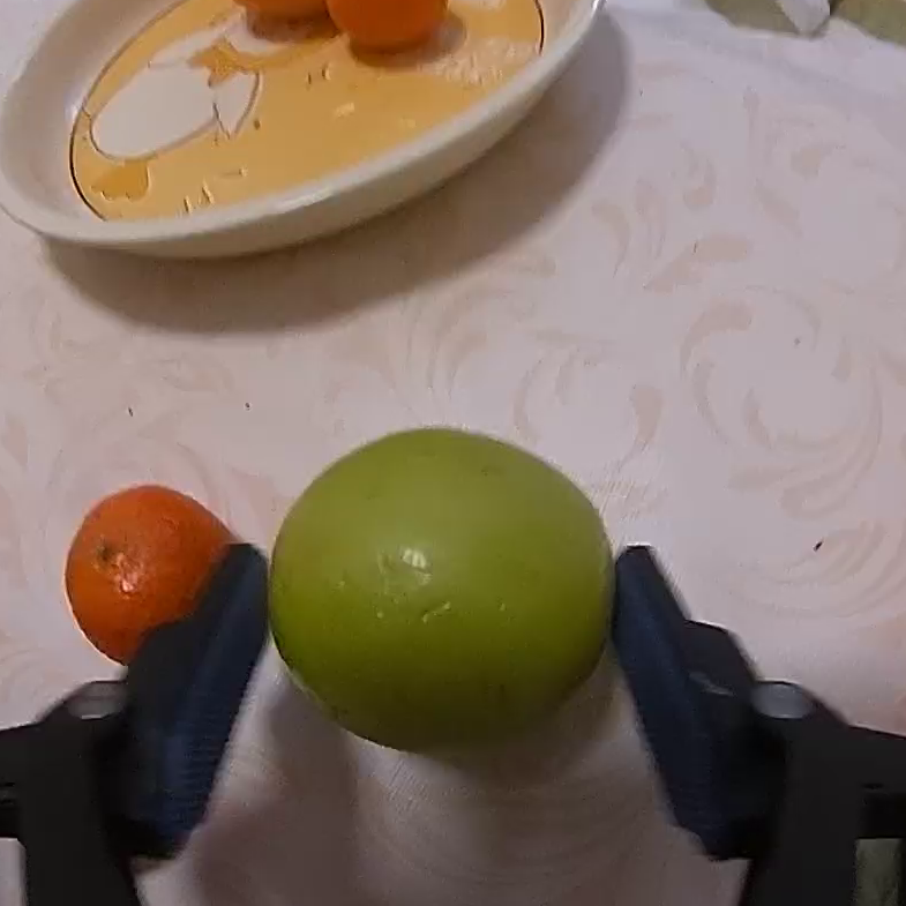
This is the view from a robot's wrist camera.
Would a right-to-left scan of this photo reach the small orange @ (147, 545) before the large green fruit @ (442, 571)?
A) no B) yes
A) no
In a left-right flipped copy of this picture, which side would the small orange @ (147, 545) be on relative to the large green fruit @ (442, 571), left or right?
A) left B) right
B) right
